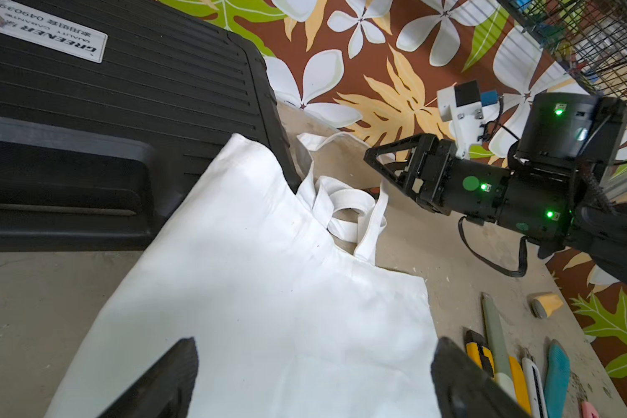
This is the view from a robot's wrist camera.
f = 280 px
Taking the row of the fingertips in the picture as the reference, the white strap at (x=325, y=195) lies above it.
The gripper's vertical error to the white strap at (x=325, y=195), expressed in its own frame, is 4.9 cm down.
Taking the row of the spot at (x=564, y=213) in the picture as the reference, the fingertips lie below it.
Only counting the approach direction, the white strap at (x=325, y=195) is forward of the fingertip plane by 21.0 cm.
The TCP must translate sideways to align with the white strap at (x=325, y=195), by 0.8 cm right.
